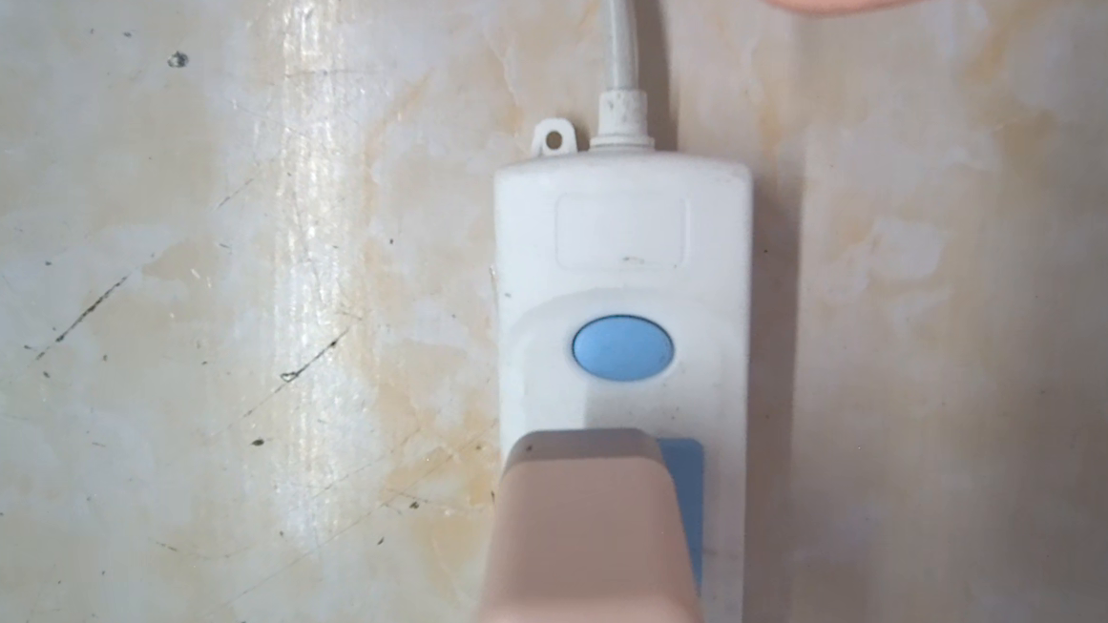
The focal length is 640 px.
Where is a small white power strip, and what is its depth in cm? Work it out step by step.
Pixel: (620, 224)
Edges: (499, 383), (746, 389)
Apparent size = √((746 - 499)² + (389 - 383)²) = 247 px
Real size ≈ 5.0 cm
Depth = focal length · real size / apparent size = 640 · 5.0 / 247 = 13.0 cm
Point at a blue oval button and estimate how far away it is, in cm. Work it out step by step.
Pixel: (620, 347)
Edges: (572, 348), (673, 348)
Apparent size = 673 - 572 = 101 px
Real size ≈ 2.0 cm
Depth = focal length · real size / apparent size = 640 · 2.0 / 101 = 12.7 cm
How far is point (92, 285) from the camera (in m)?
0.162
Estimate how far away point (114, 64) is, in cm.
15.4
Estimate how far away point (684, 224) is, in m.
0.124
